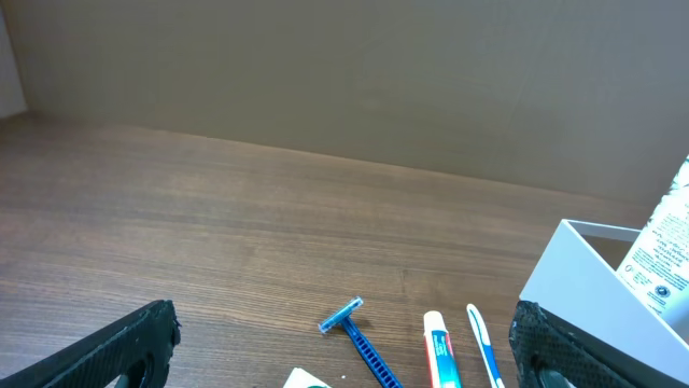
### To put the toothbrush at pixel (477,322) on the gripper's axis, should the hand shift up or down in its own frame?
Go down.

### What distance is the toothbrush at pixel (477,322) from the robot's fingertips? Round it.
It measures 27cm.

